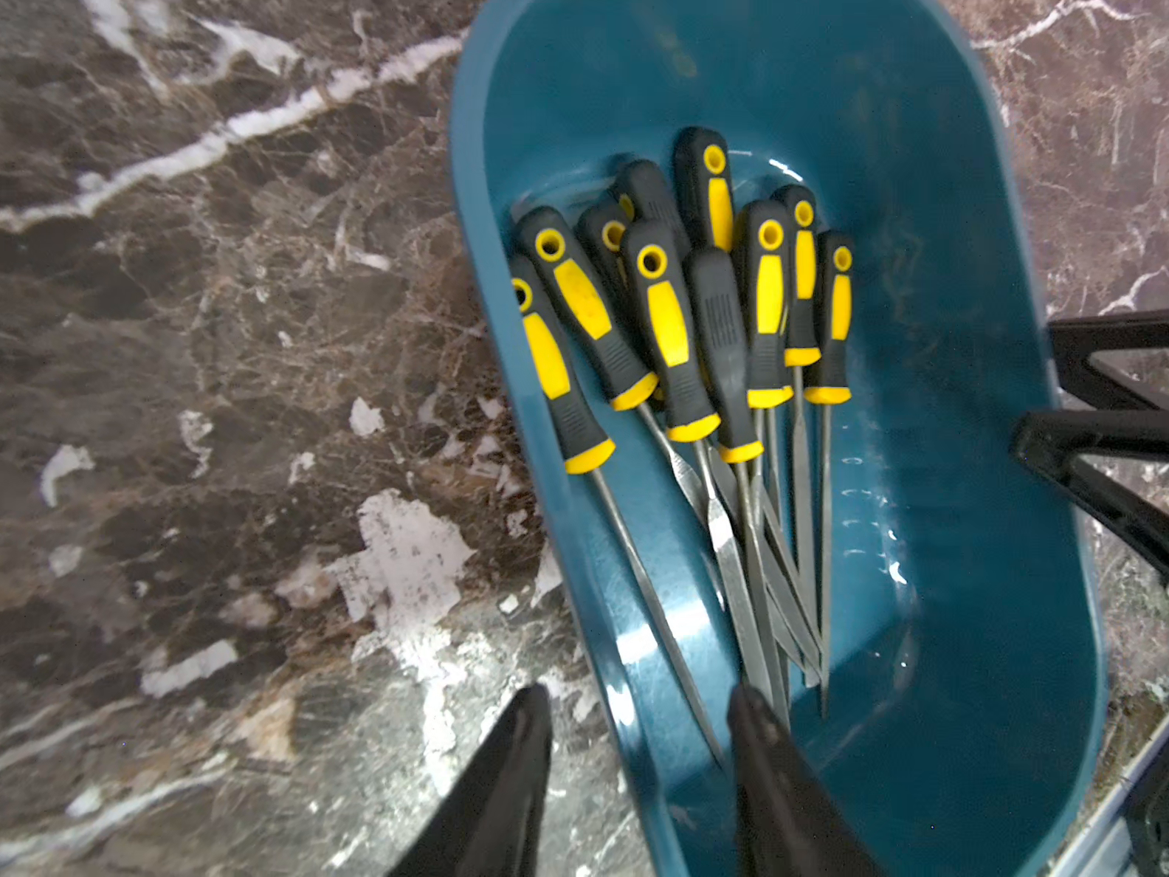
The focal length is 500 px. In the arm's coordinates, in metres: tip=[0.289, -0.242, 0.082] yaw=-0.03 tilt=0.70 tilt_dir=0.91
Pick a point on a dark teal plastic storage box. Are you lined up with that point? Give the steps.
Dark teal plastic storage box: pixel (942, 375)
Spot straight below the gripper: (638, 712)
Gap right in the image ≈ 0.135 m
Gap up in the image ≈ 0.075 m
Image right, in the arm's axes = (cos(yaw), sin(yaw)) = (cos(-0.03), sin(-0.03)) = (1.000, -0.030)
Image up, in the arm's axes = (-sin(yaw), cos(yaw)) = (0.030, 1.000)
Move = gap right * image right + gap up * image up = 0.135 * (1.000, -0.030) + 0.075 * (0.030, 1.000) = (0.137, 0.071) m
Goal = tip + move = (0.289, -0.242) + (0.137, 0.071) = (0.426, -0.171) m
Distance to move = sqrt(0.137^2 + 0.071^2) = 0.154 m
Lined up (within 0.02 m)? 0.154 >= 0.02, so no
